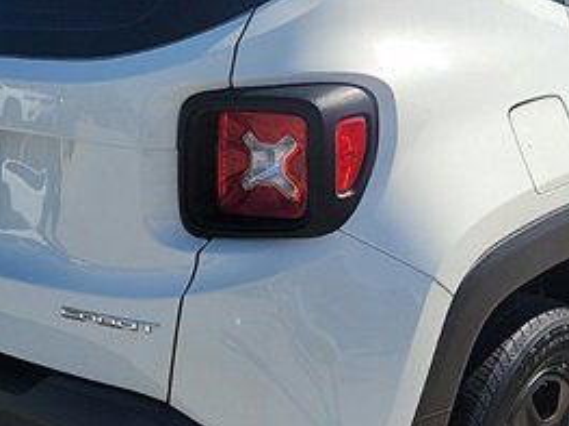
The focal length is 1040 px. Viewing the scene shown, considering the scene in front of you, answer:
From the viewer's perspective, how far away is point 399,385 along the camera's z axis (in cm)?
186

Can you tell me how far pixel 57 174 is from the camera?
1.98 m

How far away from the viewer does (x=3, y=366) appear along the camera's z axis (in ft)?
6.91

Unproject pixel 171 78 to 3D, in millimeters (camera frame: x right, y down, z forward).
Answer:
(-196, -234, 1822)

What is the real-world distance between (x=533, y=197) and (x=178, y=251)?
0.73m

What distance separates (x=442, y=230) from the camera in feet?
6.15

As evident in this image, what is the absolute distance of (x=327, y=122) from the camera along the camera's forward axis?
1759 millimetres

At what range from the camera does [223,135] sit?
181 cm

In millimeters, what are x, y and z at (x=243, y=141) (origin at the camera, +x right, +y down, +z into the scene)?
(-71, -124, 1804)

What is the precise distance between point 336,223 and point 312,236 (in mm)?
47

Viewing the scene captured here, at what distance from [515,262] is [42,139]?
946 mm

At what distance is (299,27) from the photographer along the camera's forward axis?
1.82 meters

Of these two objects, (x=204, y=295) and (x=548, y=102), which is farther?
(x=548, y=102)

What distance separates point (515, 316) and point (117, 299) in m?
0.85

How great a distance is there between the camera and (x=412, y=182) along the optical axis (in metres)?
1.85

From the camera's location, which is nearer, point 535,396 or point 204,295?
point 204,295

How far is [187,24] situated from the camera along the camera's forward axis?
186cm

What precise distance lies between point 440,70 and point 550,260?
0.50m

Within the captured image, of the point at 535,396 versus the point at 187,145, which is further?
the point at 535,396

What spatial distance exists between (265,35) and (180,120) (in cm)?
21

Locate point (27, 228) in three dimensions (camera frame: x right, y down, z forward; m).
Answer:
(-0.50, 0.03, 2.04)
